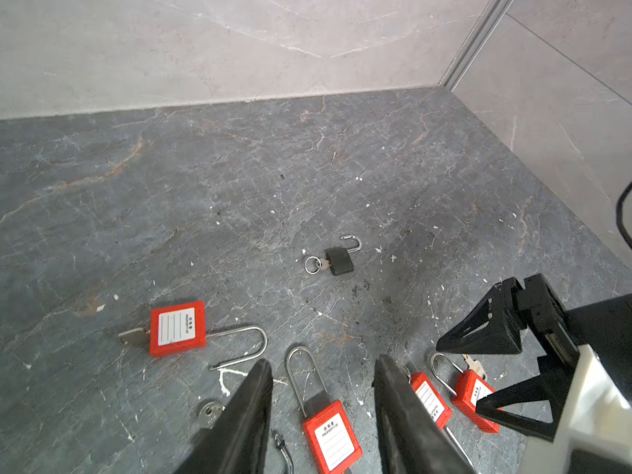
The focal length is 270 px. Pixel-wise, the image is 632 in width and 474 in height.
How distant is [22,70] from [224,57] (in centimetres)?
24.4

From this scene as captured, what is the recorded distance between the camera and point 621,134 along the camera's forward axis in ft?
1.72

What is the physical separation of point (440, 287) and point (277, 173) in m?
0.29

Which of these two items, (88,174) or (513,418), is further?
(88,174)

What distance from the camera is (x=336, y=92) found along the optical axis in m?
0.56

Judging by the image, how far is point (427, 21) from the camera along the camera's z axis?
0.56 meters

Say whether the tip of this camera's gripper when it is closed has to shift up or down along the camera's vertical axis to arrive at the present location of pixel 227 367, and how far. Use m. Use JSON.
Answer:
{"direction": "down", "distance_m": 0.072}

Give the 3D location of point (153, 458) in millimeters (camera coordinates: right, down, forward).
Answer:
(-131, 166, 227)

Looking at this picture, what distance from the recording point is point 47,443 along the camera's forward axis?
0.710ft

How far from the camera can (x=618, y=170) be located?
0.54 meters

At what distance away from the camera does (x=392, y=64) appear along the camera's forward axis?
604 millimetres

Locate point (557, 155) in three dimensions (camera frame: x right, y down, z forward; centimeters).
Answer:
(58.5, -18.5, 61.9)

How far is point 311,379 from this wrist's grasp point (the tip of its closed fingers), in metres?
0.21

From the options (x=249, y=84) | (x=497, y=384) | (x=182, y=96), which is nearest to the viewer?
(x=497, y=384)

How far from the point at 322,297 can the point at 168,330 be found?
0.16 meters

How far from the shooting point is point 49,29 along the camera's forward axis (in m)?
0.31

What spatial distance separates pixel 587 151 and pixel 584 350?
2.131 feet

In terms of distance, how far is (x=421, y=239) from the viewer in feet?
1.37

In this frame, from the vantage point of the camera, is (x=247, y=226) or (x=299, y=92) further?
(x=299, y=92)

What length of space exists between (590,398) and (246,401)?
195 millimetres

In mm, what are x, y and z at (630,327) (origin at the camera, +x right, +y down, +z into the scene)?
(197, 53, 163)

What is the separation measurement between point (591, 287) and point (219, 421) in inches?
25.82

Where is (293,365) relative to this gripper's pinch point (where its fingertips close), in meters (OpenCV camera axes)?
(-0.025, 0.079, 0.188)

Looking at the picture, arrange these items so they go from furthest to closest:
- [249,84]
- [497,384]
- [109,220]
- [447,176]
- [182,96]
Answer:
[447,176], [249,84], [182,96], [497,384], [109,220]

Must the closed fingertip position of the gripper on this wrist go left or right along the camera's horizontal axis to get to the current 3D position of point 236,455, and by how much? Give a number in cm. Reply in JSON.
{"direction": "left", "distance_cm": 1.9}

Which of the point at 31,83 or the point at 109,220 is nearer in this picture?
the point at 109,220

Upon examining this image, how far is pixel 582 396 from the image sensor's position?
0.486ft
